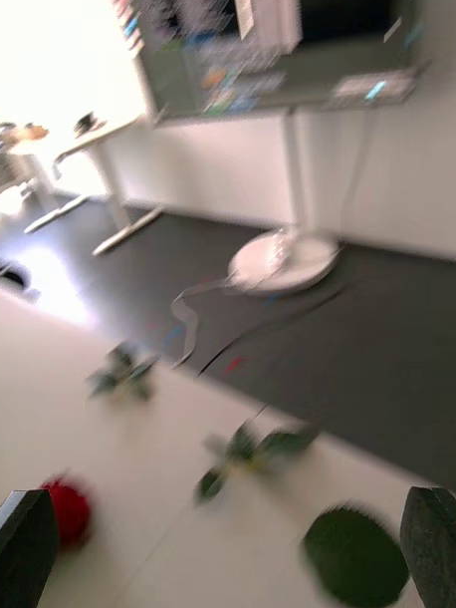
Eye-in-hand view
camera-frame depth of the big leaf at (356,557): 1.2 ft
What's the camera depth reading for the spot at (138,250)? 8.6 ft
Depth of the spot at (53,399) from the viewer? 2.1 ft
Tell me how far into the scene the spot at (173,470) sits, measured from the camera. 1.6 ft
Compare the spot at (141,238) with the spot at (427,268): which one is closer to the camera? the spot at (427,268)
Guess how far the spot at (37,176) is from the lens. 10.8 ft
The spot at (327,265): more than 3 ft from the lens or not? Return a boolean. true
